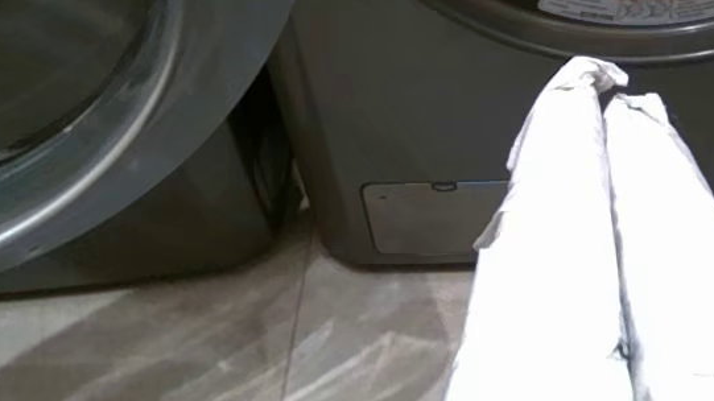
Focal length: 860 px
(1) i need the depth for the point at (7, 313)
Report lengths in millimetres.
Solution: Close to 995 millimetres.
(2) how far away is the point at (231, 3) from the point at (384, 50)
Report lengths in millimetres.
Solution: Roughly 173 millimetres in a straight line.
(3) Work out how far the point at (83, 164) is from the point at (34, 181). Report lengths in millimetres.
Solution: The distance is about 29 millimetres.
(4) How far back from the lens is the point at (34, 181)? Report lengths in millimetres.
Solution: 582 millimetres from the camera.
(5) Depth reading at the point at (231, 3)? Report lengths in millimetres.
Solution: The camera is 564 millimetres from the point at (231, 3).
(6) Order the point at (83, 164) and the point at (556, 17) by distance to the camera: which is closest?
Solution: Looks like the point at (83, 164).
(7) How far back from the lens is the point at (384, 50)? Report lengths in millimetres.
Solution: The depth is 705 millimetres.
